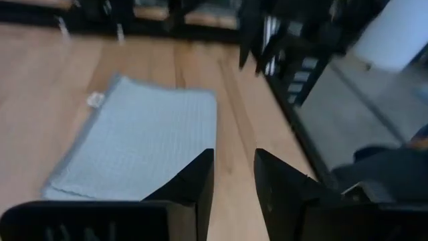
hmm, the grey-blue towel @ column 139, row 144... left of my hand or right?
Left
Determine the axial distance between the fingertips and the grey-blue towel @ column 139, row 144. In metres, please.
~0.163 m
